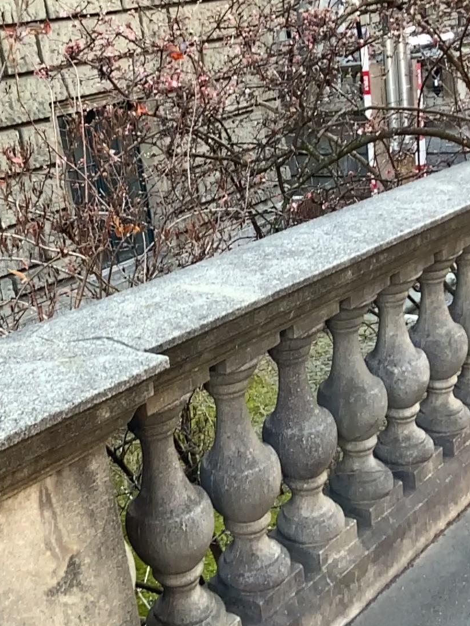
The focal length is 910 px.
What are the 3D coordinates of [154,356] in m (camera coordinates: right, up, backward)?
(-0.14, -0.08, -1.64)

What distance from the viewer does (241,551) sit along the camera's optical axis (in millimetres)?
2320

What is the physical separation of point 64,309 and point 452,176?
1483 mm

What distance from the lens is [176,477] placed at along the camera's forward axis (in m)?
2.03

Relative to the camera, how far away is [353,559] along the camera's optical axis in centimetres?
256

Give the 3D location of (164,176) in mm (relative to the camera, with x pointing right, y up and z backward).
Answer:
(-204, 391, -2588)

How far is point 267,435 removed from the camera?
2344 millimetres

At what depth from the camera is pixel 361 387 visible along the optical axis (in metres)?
2.53

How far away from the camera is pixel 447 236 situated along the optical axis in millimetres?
2672

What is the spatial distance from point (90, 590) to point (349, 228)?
1201 mm

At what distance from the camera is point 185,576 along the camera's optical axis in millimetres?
2094

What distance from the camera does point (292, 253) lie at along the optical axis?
2.20 metres

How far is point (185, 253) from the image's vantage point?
263 centimetres

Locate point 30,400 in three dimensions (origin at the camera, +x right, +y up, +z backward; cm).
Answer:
(-33, -14, -148)
